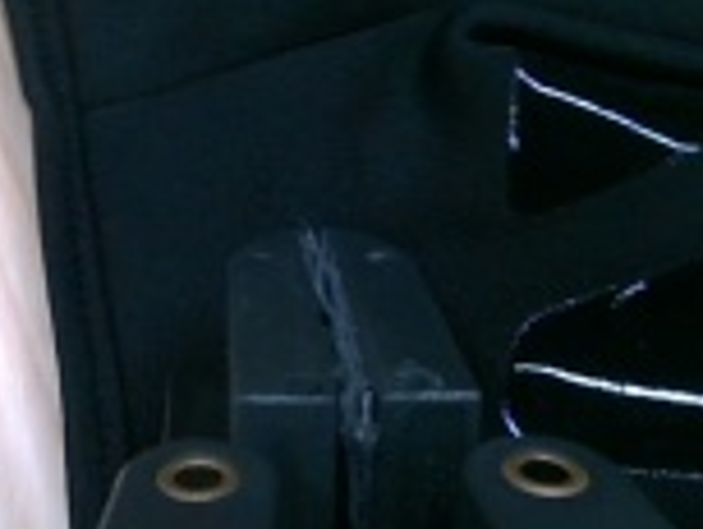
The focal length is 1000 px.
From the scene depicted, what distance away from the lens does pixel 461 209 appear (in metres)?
0.108

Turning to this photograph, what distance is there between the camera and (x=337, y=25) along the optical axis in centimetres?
12.1

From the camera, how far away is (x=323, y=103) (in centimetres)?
11.5

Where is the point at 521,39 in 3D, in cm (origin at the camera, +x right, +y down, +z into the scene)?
(2.0, -2.6, 12.0)

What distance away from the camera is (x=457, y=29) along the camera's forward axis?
0.119 m

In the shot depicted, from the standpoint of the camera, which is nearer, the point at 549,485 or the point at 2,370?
the point at 549,485

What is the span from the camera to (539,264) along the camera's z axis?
0.333 feet

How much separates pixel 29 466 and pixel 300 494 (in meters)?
0.049

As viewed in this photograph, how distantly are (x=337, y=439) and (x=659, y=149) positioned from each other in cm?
5.6

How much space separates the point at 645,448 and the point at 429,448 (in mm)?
30

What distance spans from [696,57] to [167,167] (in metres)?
0.060

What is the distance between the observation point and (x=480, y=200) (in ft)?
0.356

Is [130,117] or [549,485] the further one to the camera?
[130,117]

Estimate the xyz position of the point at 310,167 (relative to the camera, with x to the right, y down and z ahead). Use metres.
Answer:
(-0.005, -0.011, 0.111)

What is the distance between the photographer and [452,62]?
117 mm

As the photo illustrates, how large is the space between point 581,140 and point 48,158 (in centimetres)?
6.0

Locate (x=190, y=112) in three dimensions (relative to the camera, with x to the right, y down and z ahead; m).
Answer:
(-0.019, -0.018, 0.114)

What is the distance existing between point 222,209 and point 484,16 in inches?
1.56

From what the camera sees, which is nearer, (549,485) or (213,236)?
(549,485)

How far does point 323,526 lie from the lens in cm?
7.6

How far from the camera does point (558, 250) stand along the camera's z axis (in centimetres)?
10.2
